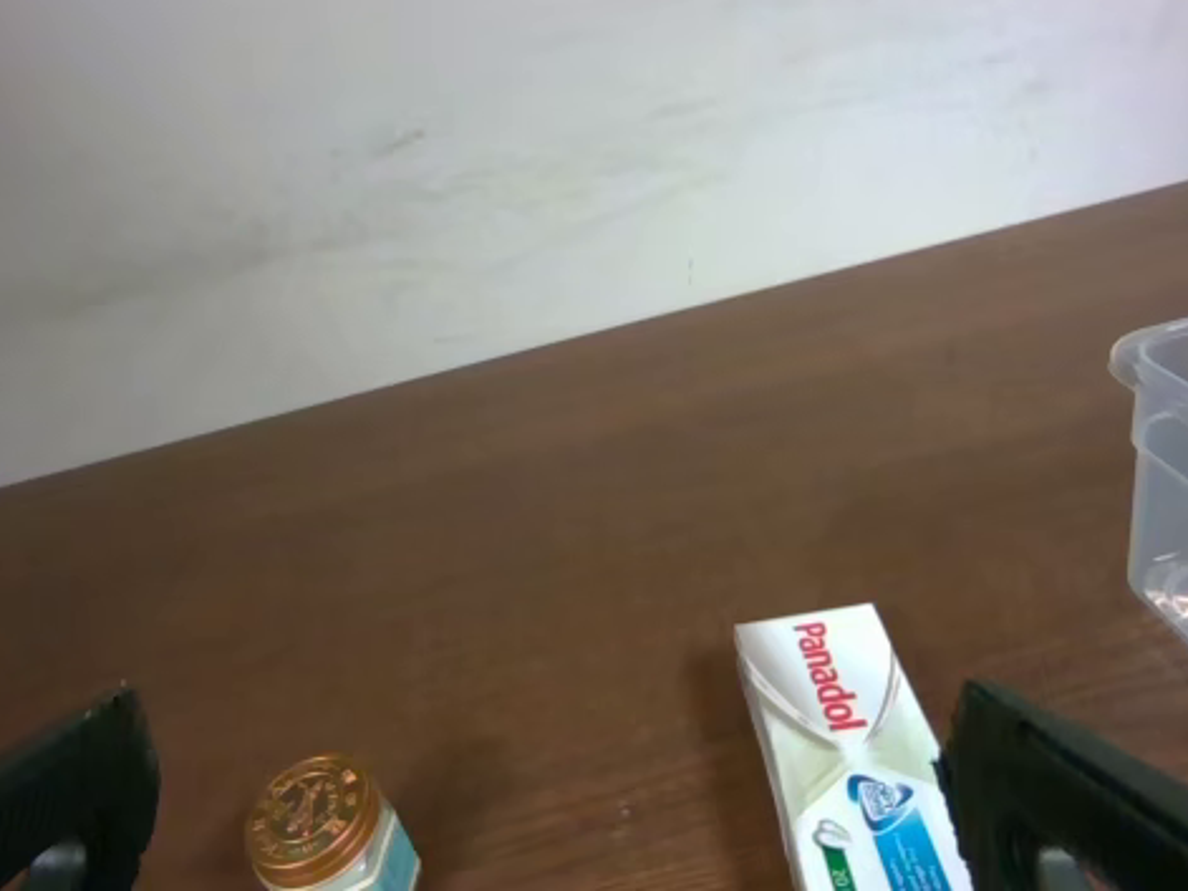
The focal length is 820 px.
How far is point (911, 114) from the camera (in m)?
0.581
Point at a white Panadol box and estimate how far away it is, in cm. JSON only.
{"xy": [843, 730], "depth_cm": 25.0}
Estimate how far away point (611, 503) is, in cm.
43.6
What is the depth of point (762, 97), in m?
0.567
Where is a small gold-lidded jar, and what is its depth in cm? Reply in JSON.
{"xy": [329, 841], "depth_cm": 23.0}
